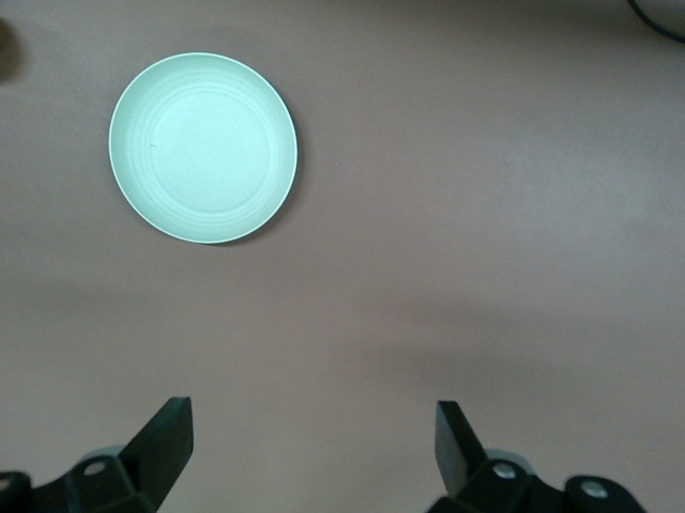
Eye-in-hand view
distance from camera to the table at <311, 439>? Roughly is fine. Tell me briefly.
It's roughly 0.60 meters from the lens.

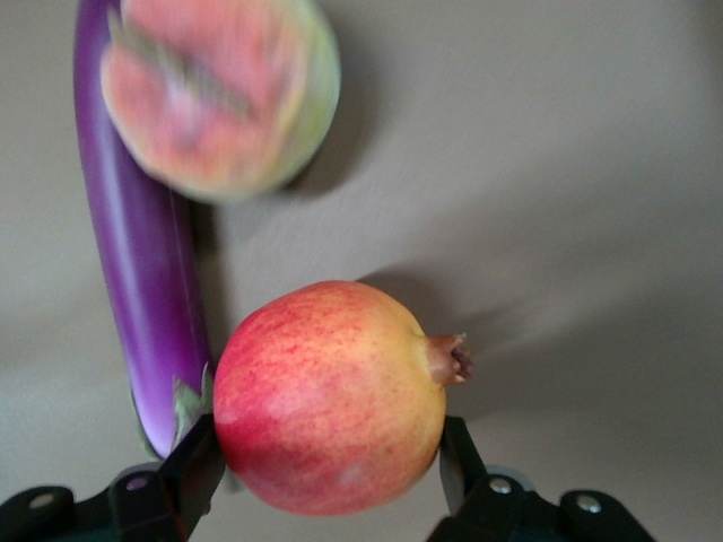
distance from camera to the spot at pixel <182, 522>? Roughly is fine. Tell me briefly.
It's roughly 0.12 meters from the lens.

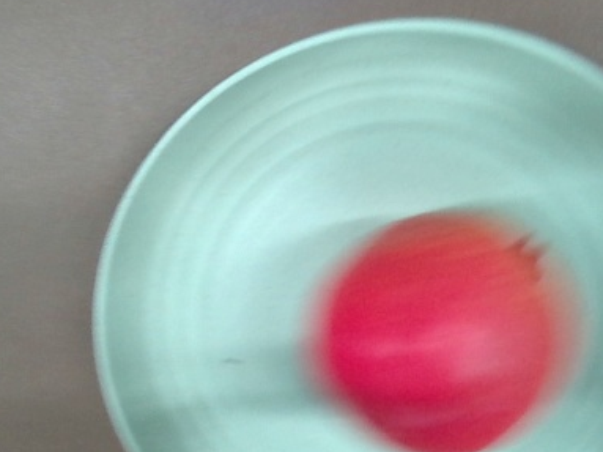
distance from camera to the spot at pixel <11, 66>? Roughly is fine. Tell me briefly.
It's roughly 0.24 meters from the lens.

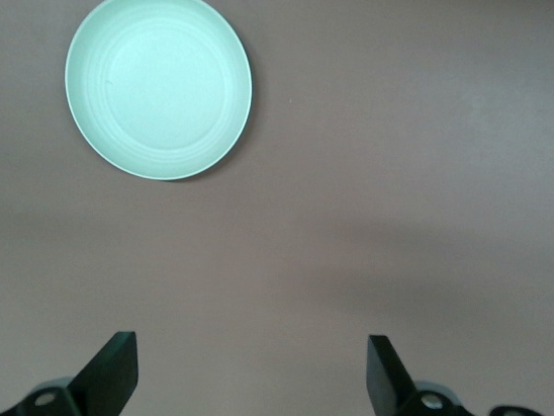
distance from camera to the green plate at <157, 83>? Roughly is fine. Tell me briefly.
It's roughly 0.50 meters from the lens.

